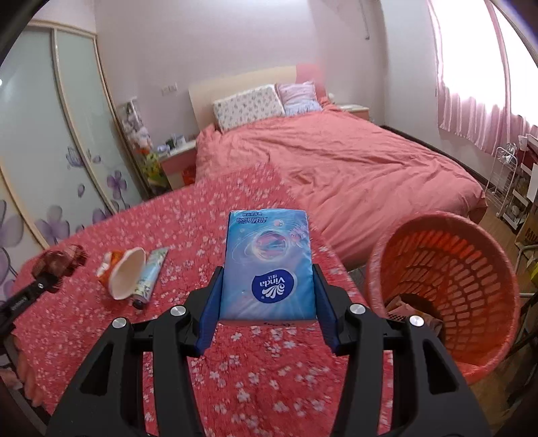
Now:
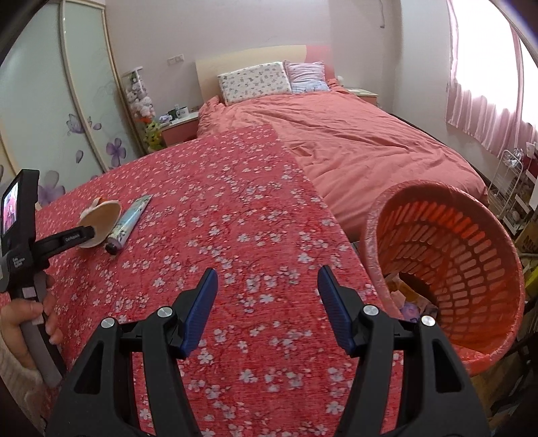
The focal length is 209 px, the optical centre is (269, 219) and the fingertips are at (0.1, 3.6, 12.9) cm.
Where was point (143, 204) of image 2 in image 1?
[161, 257]
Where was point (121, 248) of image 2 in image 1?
[147, 303]
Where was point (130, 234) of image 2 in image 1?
[153, 289]
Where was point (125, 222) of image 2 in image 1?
[147, 277]
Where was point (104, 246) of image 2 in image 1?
[130, 301]
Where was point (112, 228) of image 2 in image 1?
[136, 283]
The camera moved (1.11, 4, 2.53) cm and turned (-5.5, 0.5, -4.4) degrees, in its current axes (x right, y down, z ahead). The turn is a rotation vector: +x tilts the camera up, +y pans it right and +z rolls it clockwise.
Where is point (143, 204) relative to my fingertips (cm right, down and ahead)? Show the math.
Match in image 1: (161, 257)
Lens distortion: too large to triangulate
Depth ≈ 26.0 cm
Right of the camera ≈ -18.1 cm
Down from the camera ≈ -2.2 cm
Offset = (right, down, depth) − fingertips = (-18.1, -2.2, 26.0) − (0.1, 3.6, 12.9) = (-18.2, -5.8, 13.1) cm
Between the fingers? no
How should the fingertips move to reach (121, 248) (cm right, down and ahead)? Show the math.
Match in image 1: (147, 303)
Lens distortion: too large to triangulate
Depth ≈ 21.0 cm
Right of the camera ≈ -18.4 cm
Down from the camera ≈ 3.7 cm
Offset = (right, down, depth) − fingertips = (-18.4, 3.7, 21.0) − (0.1, 3.6, 12.9) = (-18.5, 0.1, 8.1) cm
Between the fingers? no
